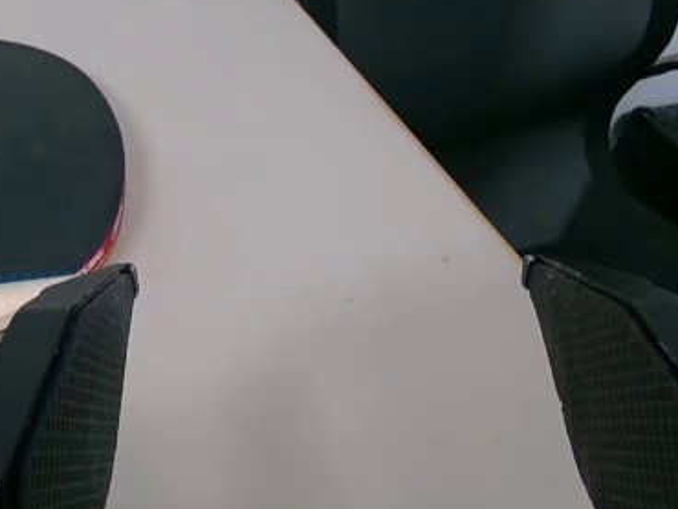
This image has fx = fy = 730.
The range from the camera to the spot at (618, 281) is 0.088m.
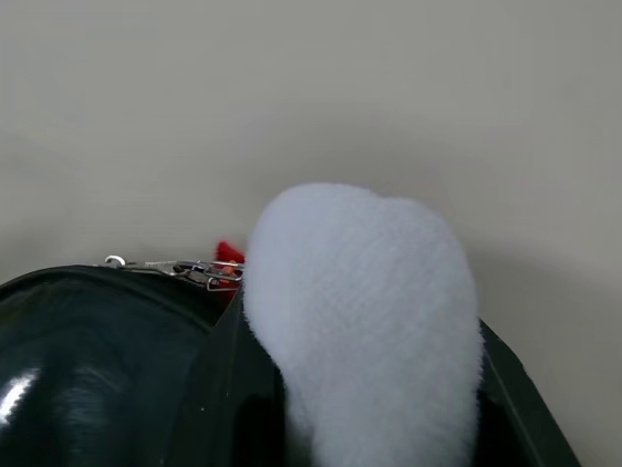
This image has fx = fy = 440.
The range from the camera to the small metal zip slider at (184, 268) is 0.112m.
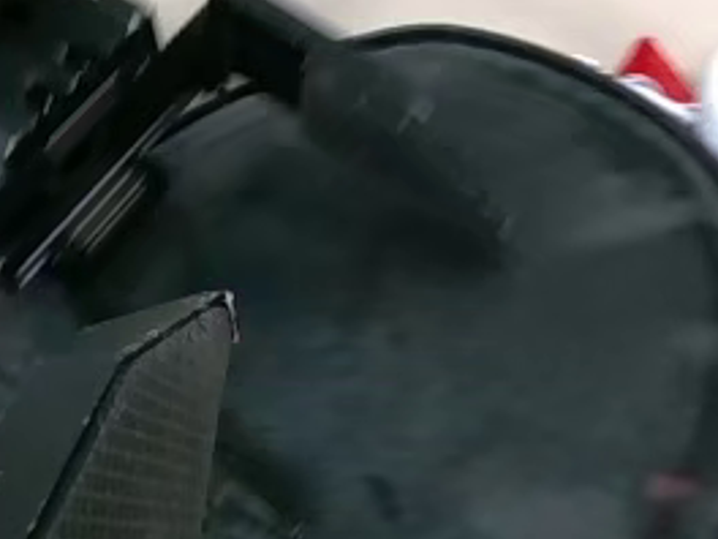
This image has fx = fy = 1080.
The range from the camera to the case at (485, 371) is 0.214m.
